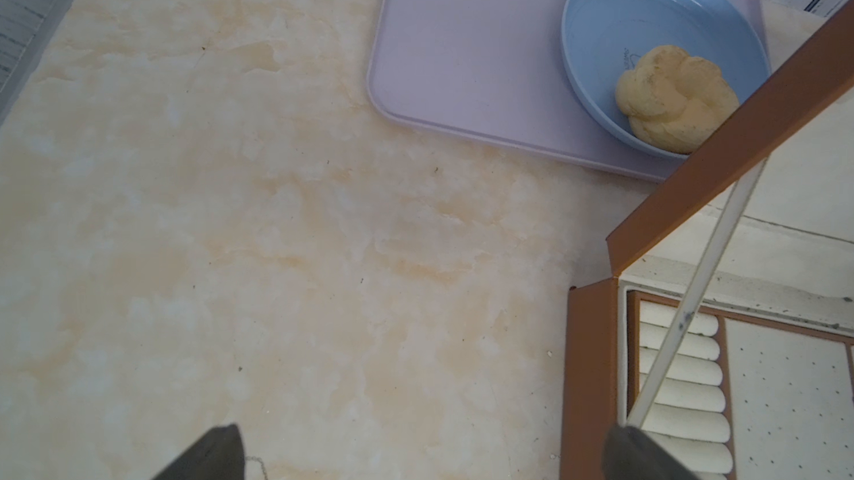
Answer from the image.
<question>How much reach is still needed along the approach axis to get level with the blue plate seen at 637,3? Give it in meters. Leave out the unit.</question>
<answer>0.362</answer>
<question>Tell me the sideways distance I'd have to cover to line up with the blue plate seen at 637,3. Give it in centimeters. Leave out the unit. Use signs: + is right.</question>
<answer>+22.1</answer>
